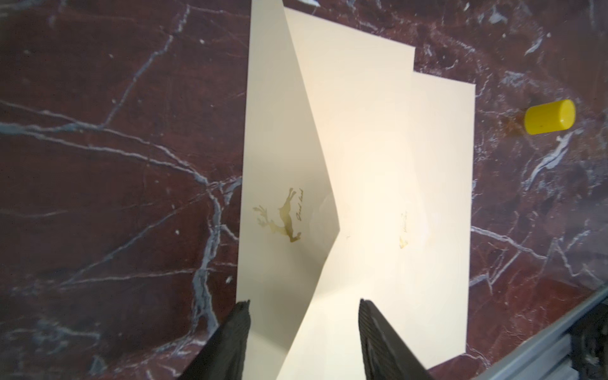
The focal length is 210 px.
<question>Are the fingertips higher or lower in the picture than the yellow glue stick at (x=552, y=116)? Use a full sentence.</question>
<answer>In the picture, the fingertips appear lower than the yellow glue stick at (x=552, y=116).</answer>
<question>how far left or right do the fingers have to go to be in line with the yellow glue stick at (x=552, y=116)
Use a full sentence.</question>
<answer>The side offset from the fingertips to the yellow glue stick at (x=552, y=116) works out to 22.5 centimetres to the right.</answer>
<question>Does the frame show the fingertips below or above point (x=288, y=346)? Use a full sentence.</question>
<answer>The fingertips appear above point (x=288, y=346) in the frame.</answer>
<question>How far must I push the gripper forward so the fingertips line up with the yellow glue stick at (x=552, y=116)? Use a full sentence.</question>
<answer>Only counting the approach direction, the yellow glue stick at (x=552, y=116) is forward of the fingertip plane by 13.7 centimetres.</answer>
